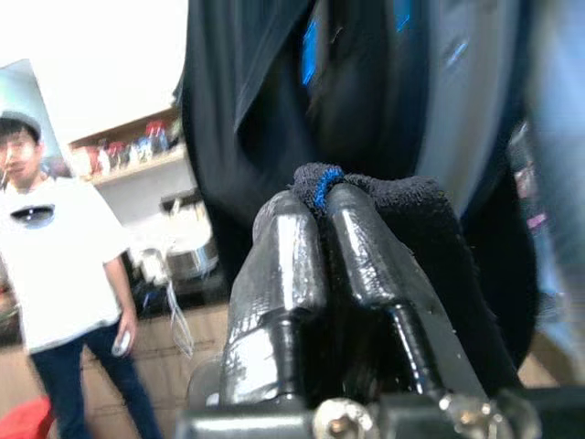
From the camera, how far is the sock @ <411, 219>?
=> Around 100 mm.
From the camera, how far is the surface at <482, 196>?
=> Around 218 mm.
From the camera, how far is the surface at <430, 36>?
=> Around 204 mm.
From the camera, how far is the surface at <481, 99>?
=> Around 199 mm.
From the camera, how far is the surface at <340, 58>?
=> Around 211 mm.
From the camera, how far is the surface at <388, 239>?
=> Around 68 mm.
